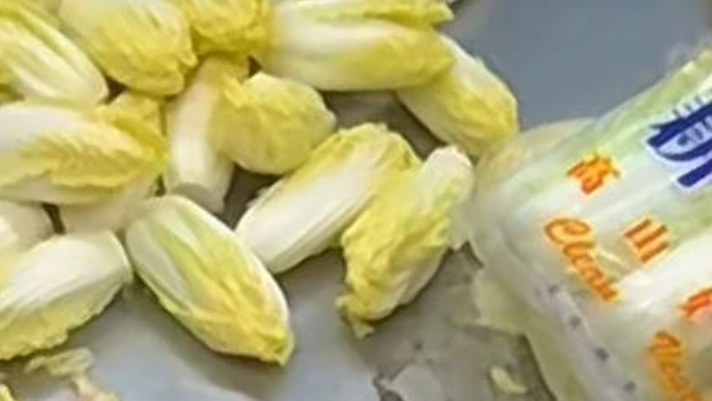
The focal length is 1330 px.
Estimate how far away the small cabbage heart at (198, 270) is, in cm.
70.6
